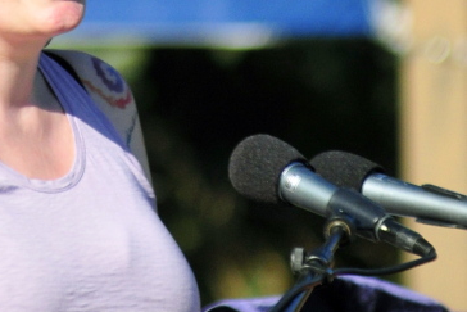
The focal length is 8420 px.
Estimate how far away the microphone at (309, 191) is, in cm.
667.0
